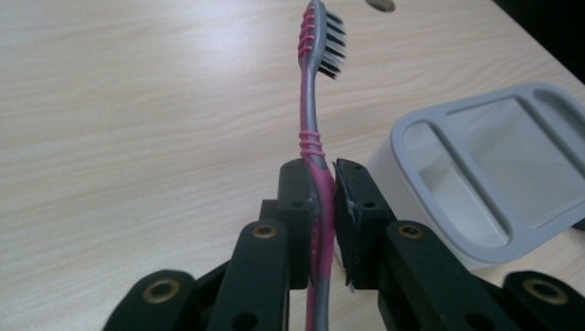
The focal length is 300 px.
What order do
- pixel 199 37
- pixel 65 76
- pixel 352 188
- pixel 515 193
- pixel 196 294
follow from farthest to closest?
pixel 199 37
pixel 65 76
pixel 515 193
pixel 352 188
pixel 196 294

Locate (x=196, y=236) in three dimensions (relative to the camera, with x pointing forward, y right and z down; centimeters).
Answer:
(20.6, -6.6, 4.9)

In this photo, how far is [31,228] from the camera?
185 mm

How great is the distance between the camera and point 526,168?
8.26 inches

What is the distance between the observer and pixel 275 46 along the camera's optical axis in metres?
0.321

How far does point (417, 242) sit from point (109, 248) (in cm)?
19.3

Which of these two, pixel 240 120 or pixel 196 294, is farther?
pixel 240 120

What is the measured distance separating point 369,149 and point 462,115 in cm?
11.2

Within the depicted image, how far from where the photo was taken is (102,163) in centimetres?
21.5

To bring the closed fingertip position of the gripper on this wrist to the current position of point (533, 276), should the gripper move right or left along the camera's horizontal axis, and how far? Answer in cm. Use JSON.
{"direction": "right", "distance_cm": 3.9}

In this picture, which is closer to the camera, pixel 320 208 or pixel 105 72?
pixel 320 208

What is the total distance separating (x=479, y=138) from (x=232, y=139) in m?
0.195

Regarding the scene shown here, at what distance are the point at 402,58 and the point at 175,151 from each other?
0.935ft

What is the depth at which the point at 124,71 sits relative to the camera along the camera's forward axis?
10.19 inches

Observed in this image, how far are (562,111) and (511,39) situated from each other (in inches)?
13.79

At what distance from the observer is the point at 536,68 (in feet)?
1.407

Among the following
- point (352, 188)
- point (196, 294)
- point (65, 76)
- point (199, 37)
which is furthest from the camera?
point (199, 37)

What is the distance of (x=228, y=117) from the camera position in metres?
0.260

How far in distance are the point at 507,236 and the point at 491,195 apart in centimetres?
1.9

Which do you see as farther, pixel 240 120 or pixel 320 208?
pixel 240 120

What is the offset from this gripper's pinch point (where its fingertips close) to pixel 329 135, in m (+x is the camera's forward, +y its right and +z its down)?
(0.163, 0.024, -0.035)

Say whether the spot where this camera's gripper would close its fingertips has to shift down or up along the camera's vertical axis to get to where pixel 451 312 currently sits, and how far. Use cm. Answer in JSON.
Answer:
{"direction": "down", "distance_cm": 1.7}

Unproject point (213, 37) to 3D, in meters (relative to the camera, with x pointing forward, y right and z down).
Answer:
(0.305, -0.081, -0.131)

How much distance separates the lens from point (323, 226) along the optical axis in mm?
95

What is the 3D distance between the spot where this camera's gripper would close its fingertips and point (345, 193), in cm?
2.9

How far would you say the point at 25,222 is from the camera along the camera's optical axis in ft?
0.609

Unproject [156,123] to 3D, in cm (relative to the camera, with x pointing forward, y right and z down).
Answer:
(24.1, -11.0, -3.4)
